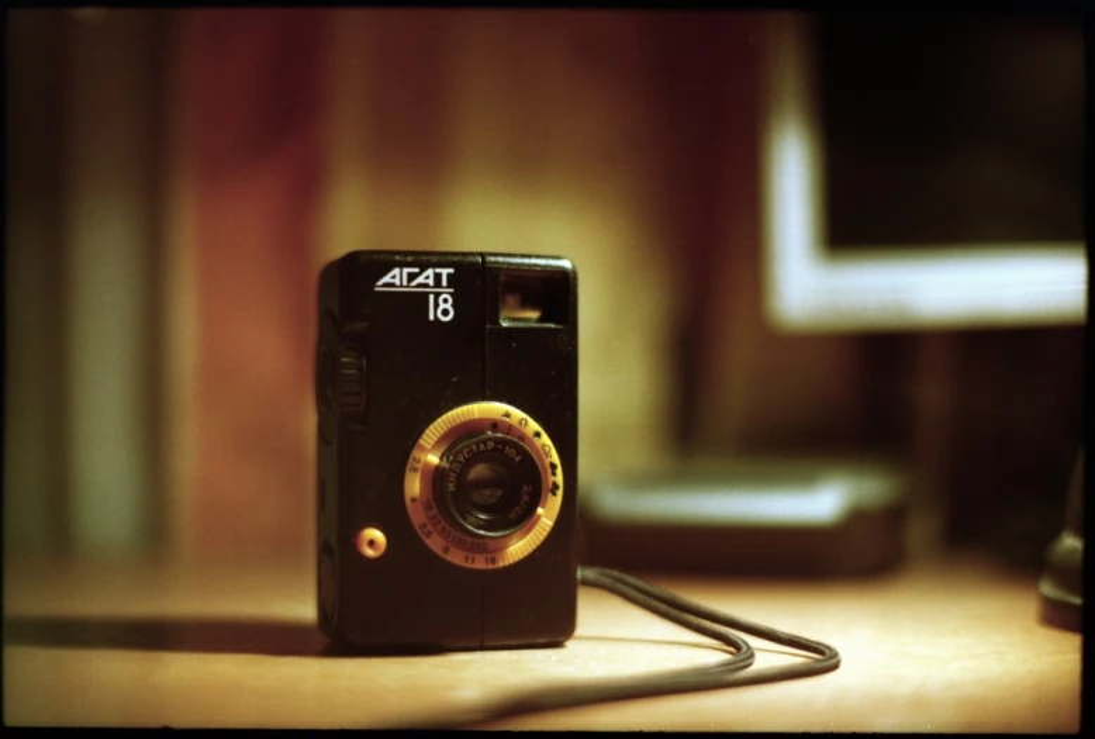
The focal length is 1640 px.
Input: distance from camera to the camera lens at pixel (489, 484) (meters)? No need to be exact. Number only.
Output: 0.44
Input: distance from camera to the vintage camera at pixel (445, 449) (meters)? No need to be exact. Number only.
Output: 0.44
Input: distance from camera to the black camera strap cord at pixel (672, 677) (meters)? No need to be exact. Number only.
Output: 0.40
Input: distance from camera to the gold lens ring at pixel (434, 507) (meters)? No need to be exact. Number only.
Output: 0.44
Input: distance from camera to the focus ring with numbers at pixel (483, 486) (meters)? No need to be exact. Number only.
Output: 0.44
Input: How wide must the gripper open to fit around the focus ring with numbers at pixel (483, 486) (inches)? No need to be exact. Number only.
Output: 2
